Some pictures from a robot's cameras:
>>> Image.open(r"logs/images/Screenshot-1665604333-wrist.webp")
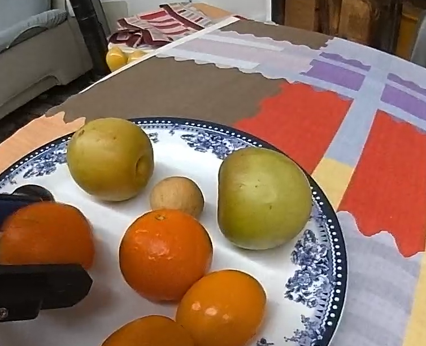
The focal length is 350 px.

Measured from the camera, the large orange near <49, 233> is 121 mm away.
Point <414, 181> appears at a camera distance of 233 mm.
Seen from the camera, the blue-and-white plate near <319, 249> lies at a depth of 163 mm.
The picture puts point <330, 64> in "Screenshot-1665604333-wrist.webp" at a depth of 413 mm.
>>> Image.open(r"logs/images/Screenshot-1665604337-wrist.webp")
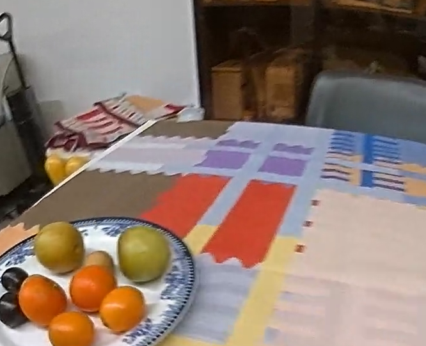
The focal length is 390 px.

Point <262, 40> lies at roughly 1411 mm from the camera.
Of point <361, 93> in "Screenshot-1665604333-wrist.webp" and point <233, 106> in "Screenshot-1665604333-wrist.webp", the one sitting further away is point <361, 93> in "Screenshot-1665604333-wrist.webp".
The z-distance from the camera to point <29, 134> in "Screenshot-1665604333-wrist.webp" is 272 mm.
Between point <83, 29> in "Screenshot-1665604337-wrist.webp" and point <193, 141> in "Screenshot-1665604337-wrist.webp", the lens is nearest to point <193, 141> in "Screenshot-1665604337-wrist.webp".
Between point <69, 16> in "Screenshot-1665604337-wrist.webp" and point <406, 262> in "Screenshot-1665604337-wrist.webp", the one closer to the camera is point <406, 262> in "Screenshot-1665604337-wrist.webp".
